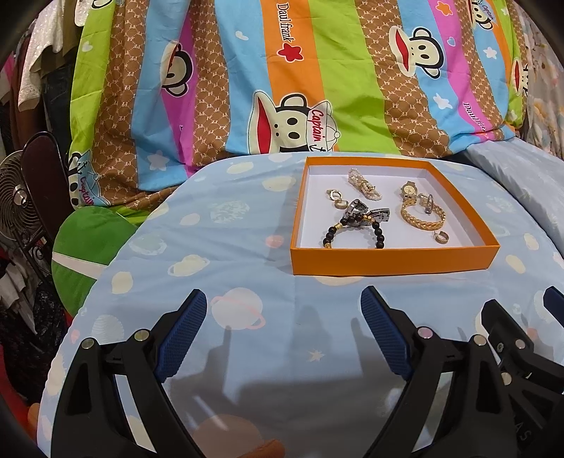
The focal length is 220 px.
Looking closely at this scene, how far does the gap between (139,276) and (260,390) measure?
17.7cm

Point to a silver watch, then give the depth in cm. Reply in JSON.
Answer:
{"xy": [380, 215], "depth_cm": 22.1}

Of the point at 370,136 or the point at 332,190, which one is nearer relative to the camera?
the point at 332,190

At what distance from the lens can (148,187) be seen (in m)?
0.49

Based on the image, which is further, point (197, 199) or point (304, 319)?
point (197, 199)

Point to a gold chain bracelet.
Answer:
(421, 218)

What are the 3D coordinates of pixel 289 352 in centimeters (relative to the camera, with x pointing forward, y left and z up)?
(13.2, -0.5, -8.4)

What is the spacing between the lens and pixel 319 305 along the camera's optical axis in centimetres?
15.8

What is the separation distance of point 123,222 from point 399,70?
81.3 centimetres

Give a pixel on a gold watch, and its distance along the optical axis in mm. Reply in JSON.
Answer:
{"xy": [409, 190], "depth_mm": 253}

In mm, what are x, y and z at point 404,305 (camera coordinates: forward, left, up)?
(143, -96, -60)

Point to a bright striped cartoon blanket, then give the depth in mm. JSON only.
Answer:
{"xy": [282, 70], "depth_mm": 427}

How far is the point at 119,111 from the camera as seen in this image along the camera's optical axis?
353 millimetres

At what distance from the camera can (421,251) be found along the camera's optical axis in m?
0.14

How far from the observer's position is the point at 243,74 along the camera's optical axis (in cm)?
42.2

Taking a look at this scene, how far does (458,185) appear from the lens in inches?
10.73

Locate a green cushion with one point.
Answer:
[88,254]

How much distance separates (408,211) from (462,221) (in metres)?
0.08

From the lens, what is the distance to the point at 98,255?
1.114ft

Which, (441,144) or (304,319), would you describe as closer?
(304,319)

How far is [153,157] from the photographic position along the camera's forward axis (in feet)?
1.60

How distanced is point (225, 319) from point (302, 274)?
0.07 m

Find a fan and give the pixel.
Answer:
(18, 201)
